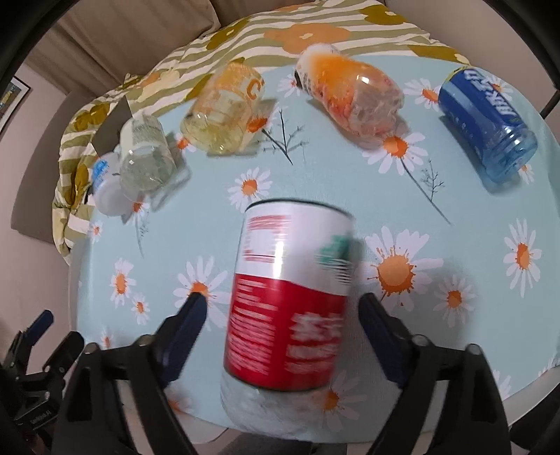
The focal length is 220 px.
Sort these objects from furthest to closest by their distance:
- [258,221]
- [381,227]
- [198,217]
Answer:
[198,217], [381,227], [258,221]

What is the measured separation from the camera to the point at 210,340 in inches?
6.07

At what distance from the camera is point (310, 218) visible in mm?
95

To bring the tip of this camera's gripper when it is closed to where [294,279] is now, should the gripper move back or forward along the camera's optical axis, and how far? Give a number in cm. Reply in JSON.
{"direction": "back", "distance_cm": 4.9}

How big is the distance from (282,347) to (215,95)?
18.3 centimetres

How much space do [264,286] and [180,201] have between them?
0.528 feet

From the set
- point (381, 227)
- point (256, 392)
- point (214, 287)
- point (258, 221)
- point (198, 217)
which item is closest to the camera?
point (256, 392)

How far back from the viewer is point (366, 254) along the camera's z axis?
0.447 feet

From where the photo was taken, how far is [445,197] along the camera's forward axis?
0.411ft

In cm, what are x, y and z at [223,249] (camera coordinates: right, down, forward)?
(-4.6, 0.9, 17.0)

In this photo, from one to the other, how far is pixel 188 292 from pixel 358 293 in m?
0.14

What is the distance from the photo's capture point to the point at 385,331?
73 millimetres

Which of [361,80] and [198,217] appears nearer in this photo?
[361,80]

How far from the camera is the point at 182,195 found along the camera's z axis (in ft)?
0.66

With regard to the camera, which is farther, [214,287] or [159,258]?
[159,258]

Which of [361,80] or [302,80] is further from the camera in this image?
[302,80]

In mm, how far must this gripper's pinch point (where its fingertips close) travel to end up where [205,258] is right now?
81

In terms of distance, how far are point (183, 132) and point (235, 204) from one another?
84mm

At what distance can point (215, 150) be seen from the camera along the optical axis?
7.44 inches

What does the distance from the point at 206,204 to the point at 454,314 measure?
0.22m

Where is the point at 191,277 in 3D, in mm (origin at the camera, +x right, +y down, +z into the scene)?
(-77, 34, 174)

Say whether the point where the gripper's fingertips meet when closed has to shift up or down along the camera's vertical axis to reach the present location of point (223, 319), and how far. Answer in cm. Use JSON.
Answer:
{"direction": "down", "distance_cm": 2.7}

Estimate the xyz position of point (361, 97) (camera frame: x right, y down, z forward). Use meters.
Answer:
(0.054, -0.093, 0.112)

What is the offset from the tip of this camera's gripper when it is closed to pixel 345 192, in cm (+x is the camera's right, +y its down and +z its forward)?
(4.7, -7.0, 2.1)

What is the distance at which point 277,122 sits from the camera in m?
0.19

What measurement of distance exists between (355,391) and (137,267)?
24.0cm

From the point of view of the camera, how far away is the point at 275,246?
0.10 metres
